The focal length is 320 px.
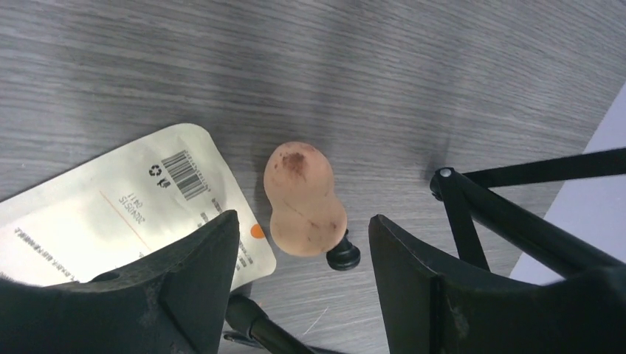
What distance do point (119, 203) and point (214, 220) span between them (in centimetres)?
4.5

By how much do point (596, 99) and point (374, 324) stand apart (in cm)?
26.6

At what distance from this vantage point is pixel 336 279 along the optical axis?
8.85 inches

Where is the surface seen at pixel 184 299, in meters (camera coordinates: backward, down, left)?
(-0.085, 0.032, 0.033)

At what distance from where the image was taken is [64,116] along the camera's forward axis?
11.7cm

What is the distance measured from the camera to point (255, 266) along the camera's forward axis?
0.185 metres

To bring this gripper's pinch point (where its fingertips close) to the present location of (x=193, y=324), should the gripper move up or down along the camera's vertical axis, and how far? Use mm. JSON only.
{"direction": "down", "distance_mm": 23}

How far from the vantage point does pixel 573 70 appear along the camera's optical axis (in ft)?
0.766

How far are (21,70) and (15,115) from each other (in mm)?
16

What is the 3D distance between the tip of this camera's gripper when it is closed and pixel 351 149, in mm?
54

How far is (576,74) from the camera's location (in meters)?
0.237

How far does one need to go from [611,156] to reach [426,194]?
0.099 metres

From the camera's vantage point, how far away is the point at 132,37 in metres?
0.115

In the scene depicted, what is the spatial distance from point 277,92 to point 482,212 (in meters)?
0.128

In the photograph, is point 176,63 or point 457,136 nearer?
point 176,63

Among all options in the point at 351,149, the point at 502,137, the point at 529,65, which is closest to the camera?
the point at 351,149

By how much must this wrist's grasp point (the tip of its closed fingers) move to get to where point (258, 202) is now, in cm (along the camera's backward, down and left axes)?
(-1.9, -0.7, 2.4)

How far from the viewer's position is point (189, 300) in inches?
3.45

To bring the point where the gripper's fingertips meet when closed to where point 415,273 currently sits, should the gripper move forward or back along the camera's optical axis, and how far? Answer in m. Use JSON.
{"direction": "back", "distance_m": 0.064}

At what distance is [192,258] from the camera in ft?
0.295

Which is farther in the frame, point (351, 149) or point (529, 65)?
point (529, 65)

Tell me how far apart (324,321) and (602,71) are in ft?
0.960

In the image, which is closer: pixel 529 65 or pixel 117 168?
pixel 117 168

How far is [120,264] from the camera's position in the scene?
0.486 feet

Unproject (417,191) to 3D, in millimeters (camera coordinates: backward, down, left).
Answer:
(-219, 7, -74)

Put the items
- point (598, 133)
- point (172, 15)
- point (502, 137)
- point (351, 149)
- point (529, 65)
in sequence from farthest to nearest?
point (598, 133) → point (502, 137) → point (529, 65) → point (351, 149) → point (172, 15)

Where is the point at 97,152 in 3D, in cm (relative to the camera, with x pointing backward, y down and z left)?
(-12.6, -1.1, 8.4)
